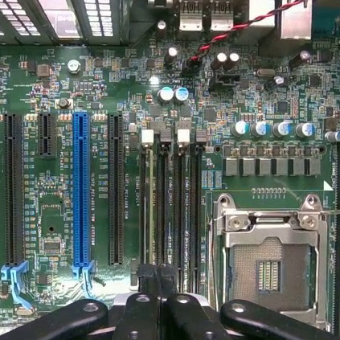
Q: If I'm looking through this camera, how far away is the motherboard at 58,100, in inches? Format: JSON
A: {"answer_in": 7.3}
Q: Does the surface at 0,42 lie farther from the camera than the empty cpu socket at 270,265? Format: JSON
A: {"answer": false}
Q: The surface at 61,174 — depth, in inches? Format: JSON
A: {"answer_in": 7.4}
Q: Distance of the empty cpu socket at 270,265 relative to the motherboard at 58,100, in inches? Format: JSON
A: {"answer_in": 6.6}
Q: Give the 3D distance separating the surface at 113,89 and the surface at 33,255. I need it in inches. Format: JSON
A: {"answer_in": 4.5}
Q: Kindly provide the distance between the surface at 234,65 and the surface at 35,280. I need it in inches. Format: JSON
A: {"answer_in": 7.1}
